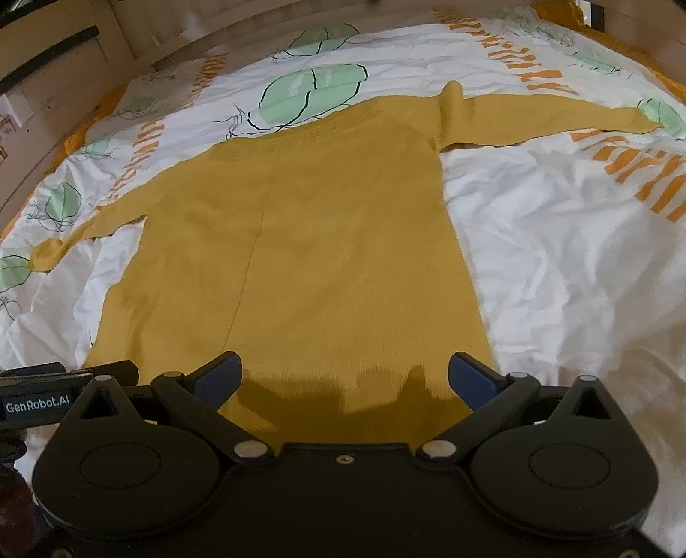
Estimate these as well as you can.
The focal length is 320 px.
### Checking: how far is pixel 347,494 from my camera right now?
Around 4.6 cm

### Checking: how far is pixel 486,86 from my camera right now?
Around 39.5 cm

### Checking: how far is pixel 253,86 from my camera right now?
Around 59.0 cm

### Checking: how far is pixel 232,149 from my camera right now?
Around 45.6 cm

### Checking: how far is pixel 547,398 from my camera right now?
Around 7.5 cm

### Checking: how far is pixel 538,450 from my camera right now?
Around 4.9 cm

